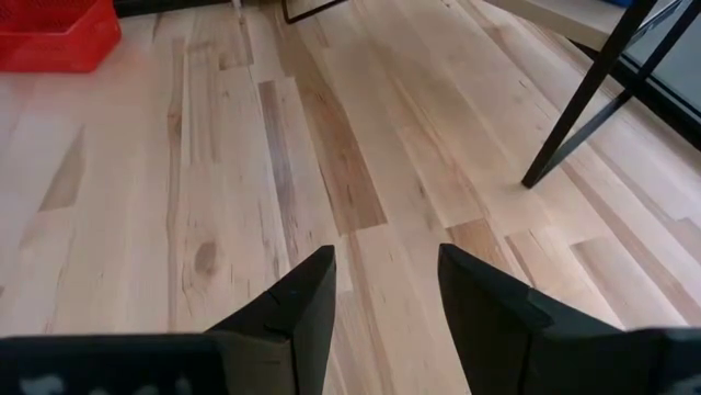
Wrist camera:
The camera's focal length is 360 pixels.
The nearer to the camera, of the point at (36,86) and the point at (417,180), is the point at (417,180).
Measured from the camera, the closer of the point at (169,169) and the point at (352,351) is the point at (352,351).
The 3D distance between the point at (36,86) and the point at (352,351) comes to 50 cm.
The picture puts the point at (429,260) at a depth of 29 cm.
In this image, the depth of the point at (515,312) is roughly 7 cm.
